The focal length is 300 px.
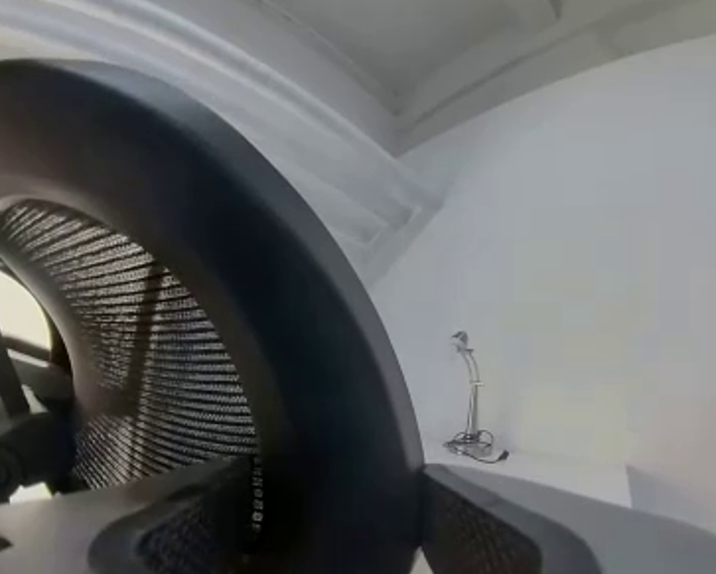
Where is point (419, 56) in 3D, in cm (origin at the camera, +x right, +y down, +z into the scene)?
(44.8, -167.5, 190.2)

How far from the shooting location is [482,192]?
1344 millimetres

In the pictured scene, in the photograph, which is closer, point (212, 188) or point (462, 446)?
point (212, 188)

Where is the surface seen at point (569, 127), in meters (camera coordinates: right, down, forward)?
(0.907, -0.710, 1.090)

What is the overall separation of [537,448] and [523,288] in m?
0.587

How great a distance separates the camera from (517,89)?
1370 millimetres

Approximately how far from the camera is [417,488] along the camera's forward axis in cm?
7.5

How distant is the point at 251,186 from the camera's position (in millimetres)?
68

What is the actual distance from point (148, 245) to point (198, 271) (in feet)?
0.062

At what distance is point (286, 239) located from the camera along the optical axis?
0.231 ft

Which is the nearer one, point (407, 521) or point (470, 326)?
point (407, 521)

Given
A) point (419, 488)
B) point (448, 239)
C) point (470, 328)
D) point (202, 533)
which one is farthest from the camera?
point (448, 239)

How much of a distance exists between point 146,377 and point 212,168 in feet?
0.300

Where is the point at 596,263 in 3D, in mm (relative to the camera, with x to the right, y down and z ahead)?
(831, -103, 899)

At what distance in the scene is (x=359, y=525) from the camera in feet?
0.229

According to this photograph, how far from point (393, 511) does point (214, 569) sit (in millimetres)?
54

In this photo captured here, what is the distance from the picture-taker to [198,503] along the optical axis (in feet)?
0.178

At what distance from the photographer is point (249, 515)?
75mm

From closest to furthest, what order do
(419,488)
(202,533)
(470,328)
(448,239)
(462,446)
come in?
(202,533) < (419,488) < (462,446) < (470,328) < (448,239)

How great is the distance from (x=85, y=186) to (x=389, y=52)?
2472 mm

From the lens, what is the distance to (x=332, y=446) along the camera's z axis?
2.82 inches

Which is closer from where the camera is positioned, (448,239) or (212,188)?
(212,188)

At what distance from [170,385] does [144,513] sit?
0.210ft
